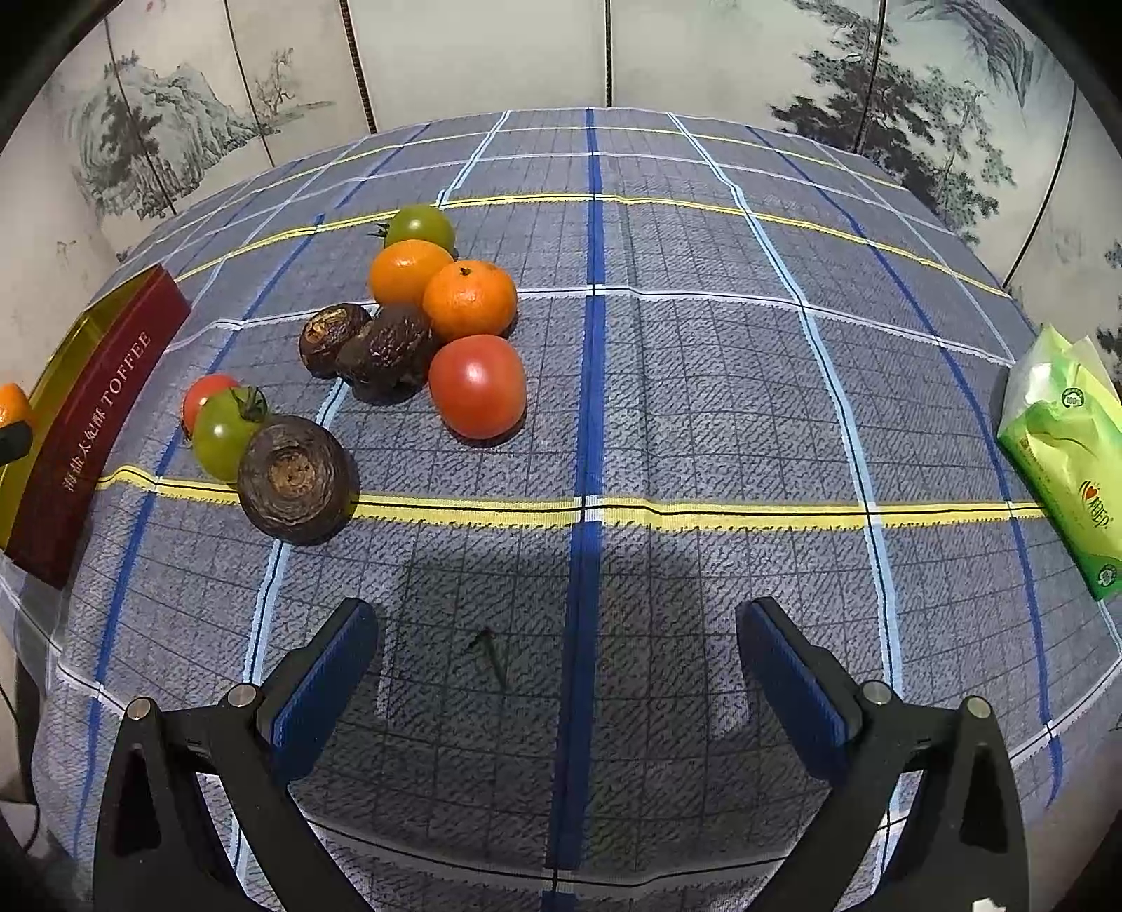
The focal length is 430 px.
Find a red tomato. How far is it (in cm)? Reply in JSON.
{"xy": [477, 378], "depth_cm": 12.6}
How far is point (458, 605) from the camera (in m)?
0.118
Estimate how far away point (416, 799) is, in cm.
8.9
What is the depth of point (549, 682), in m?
0.106
